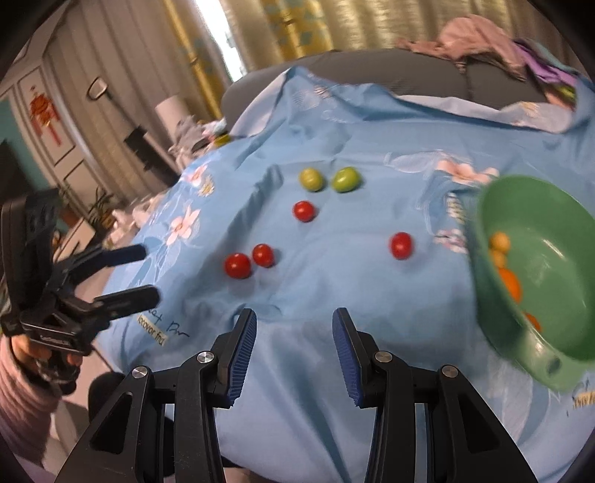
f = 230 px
The nearer to the camera, of the green fruit seen at (x=348, y=178) and the red tomato seen at (x=236, y=263), is the red tomato.
From the lens, the blue flowered cloth is about 13.8 centimetres away.
A grasp on the red tomato seen at (x=236, y=263) requires a jaw opening of about 3.1 centimetres.
